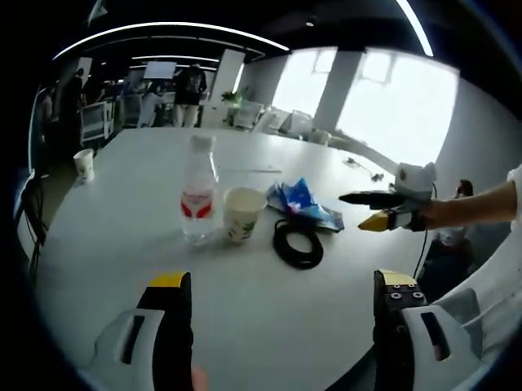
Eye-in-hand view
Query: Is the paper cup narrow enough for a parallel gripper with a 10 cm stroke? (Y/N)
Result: Y
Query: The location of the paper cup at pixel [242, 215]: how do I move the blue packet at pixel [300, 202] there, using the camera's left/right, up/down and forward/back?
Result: left 11.0 cm / down 1.8 cm / back 17.6 cm
